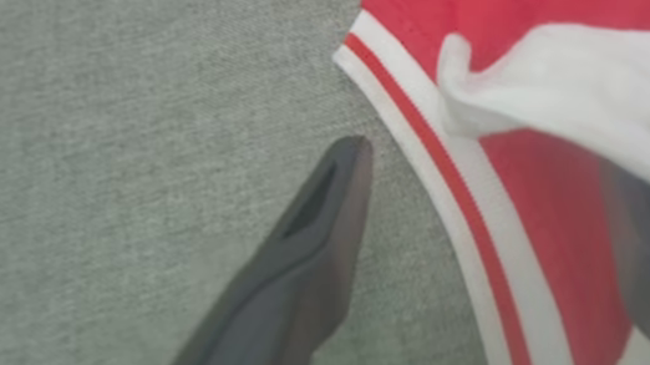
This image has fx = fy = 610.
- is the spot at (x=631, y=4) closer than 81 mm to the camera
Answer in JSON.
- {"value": false}
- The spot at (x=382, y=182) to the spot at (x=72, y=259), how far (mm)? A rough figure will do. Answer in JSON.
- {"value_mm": 66}
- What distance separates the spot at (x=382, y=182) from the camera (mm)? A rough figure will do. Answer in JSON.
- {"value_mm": 135}
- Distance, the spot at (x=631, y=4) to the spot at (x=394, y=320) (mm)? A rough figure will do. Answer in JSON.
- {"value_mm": 89}
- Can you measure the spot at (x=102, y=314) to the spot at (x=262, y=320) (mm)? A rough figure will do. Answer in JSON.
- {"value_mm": 72}
